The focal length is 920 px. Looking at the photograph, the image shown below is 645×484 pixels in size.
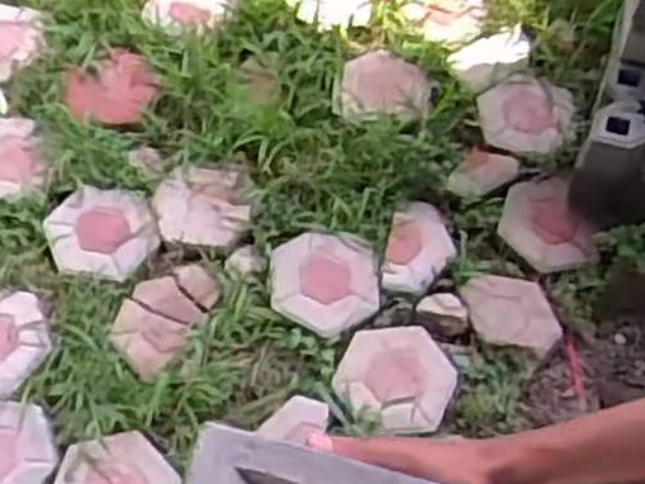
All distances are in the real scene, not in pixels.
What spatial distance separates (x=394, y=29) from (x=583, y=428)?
157.2 cm

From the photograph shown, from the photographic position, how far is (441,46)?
1.97m

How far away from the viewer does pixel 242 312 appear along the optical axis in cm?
168.2

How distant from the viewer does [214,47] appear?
193.1 centimetres

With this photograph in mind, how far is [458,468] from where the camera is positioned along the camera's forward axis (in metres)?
0.54

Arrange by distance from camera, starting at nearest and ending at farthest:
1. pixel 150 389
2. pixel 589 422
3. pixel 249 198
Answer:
pixel 589 422, pixel 150 389, pixel 249 198

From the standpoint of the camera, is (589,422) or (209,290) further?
(209,290)

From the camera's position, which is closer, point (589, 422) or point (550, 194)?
point (589, 422)

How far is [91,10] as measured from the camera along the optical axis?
76.43 inches

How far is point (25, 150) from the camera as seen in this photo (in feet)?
5.86

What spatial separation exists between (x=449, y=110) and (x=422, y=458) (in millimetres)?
1402

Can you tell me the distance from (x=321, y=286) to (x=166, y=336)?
11.62 inches

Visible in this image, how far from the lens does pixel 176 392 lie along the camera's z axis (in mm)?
1597

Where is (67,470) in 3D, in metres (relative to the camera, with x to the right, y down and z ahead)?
(-0.421, 0.378, 1.514)

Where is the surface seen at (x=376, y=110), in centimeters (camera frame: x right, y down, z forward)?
(10.7, -25.9, 183.0)

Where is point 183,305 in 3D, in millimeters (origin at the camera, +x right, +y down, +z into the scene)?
(-254, 116, 1674)

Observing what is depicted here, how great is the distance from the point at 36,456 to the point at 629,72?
4.086 feet

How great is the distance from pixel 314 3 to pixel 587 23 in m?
0.58

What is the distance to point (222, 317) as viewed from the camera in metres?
1.68

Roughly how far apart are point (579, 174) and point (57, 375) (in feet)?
3.47

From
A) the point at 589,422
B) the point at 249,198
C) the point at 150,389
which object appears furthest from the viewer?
the point at 249,198

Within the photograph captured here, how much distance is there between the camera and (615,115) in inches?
65.25
